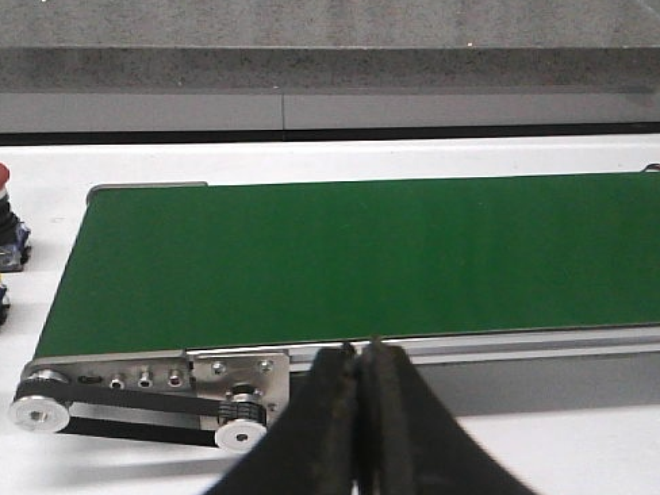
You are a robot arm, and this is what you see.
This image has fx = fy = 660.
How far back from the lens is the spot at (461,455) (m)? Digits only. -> 0.078
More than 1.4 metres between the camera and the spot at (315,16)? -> No.
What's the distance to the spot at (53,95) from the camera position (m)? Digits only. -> 0.601
